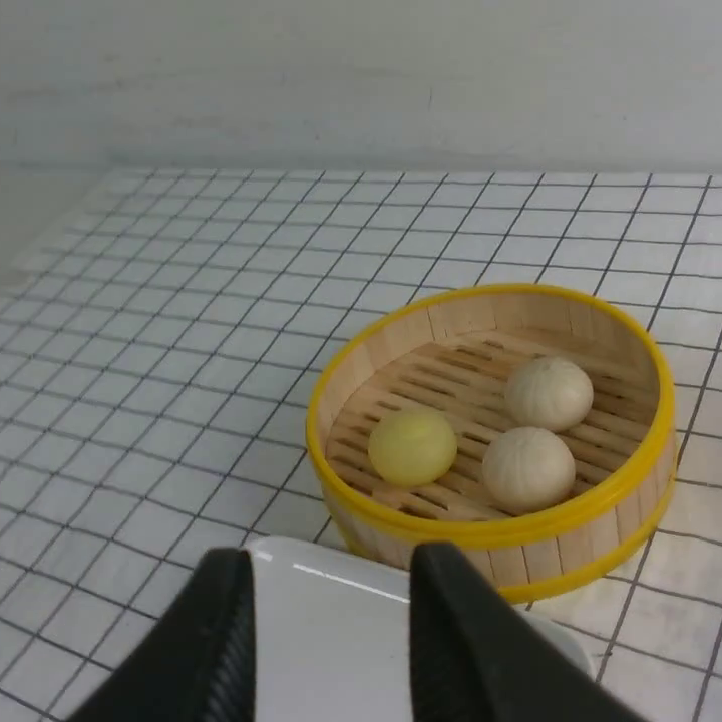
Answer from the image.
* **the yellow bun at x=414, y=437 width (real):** 5 centimetres.
